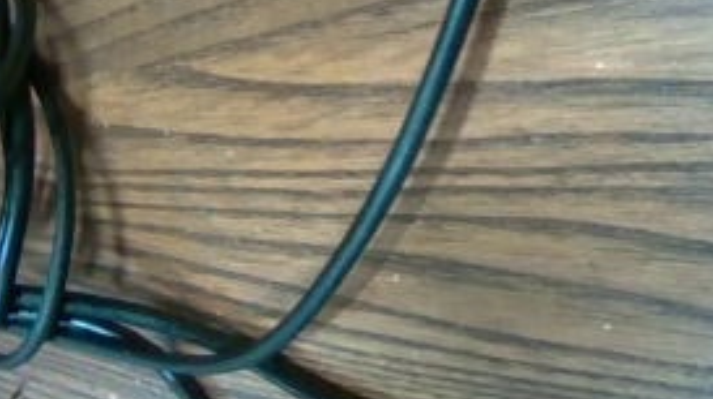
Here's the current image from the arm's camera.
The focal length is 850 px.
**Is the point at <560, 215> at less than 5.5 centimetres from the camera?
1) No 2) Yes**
1)

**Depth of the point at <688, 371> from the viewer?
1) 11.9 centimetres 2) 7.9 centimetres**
1)

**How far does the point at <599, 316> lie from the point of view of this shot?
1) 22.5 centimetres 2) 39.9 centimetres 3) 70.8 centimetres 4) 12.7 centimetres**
4)

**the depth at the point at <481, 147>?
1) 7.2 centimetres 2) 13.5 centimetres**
2)

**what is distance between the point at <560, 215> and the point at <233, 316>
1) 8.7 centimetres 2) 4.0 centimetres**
1)

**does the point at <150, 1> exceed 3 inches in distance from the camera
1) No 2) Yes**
2)

